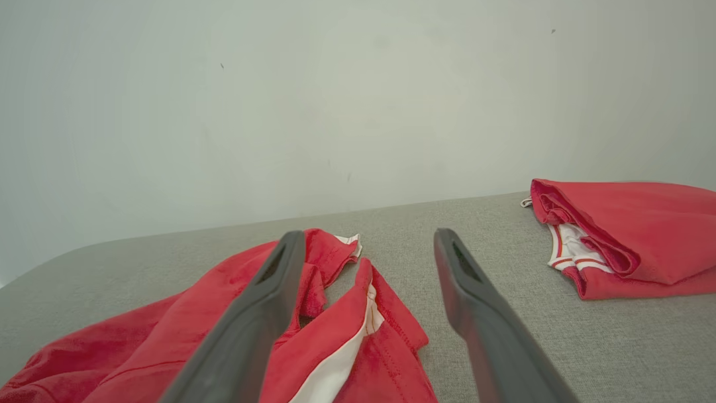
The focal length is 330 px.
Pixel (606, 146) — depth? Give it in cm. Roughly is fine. 56 cm.
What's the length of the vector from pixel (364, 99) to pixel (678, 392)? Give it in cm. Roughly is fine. 57 cm.
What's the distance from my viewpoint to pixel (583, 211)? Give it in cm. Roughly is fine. 29 cm.
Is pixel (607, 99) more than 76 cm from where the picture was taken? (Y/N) N.
